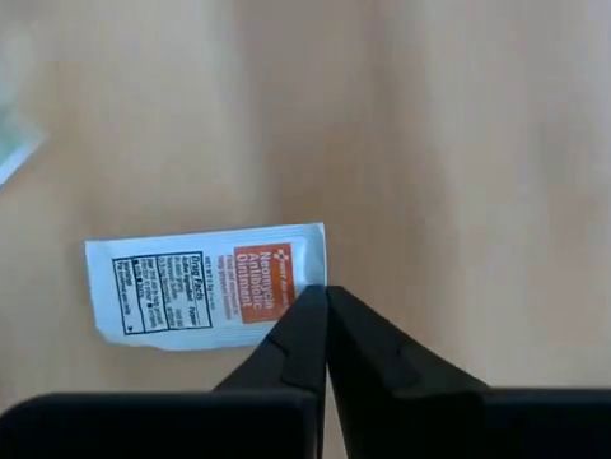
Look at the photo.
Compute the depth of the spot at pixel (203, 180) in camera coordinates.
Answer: 11.0 cm
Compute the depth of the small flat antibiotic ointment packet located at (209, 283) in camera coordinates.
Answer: 10.9 cm
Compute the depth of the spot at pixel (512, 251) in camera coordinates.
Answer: 11.0 cm
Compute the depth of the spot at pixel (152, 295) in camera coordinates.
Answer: 11.1 cm
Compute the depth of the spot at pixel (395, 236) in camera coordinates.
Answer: 11.1 cm
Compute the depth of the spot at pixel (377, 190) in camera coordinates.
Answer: 10.9 cm
